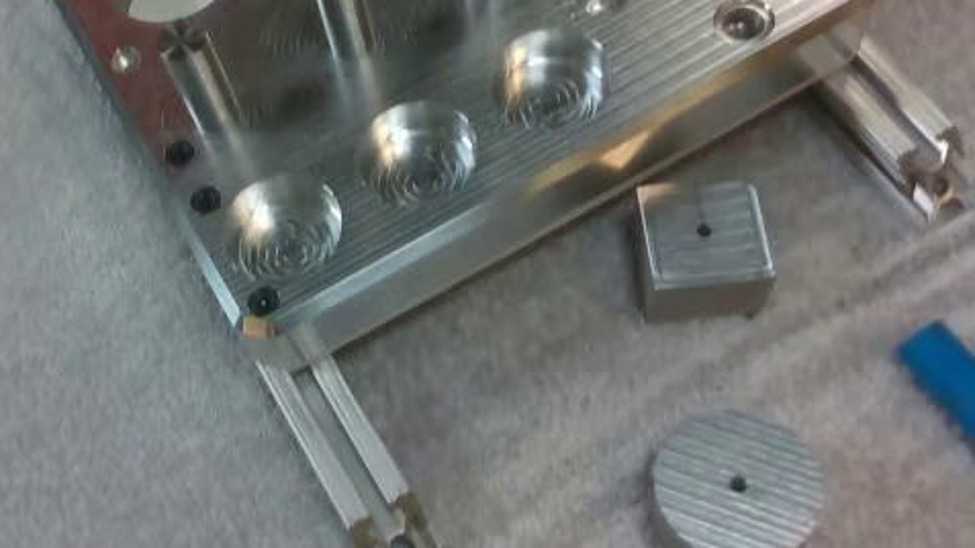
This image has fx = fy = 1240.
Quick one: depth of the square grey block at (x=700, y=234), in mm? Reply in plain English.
The square grey block at (x=700, y=234) lies at roughly 420 millimeters from the camera.
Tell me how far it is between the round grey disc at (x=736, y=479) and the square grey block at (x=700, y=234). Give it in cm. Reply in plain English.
Going straight from the round grey disc at (x=736, y=479) to the square grey block at (x=700, y=234) covers 8.6 centimeters.
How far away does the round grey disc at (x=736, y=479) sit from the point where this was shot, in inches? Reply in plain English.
From where the picture was taken, the round grey disc at (x=736, y=479) is about 15.1 inches away.
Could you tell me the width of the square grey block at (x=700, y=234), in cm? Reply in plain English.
Width-wise, the square grey block at (x=700, y=234) comes in at 4.2 centimeters.
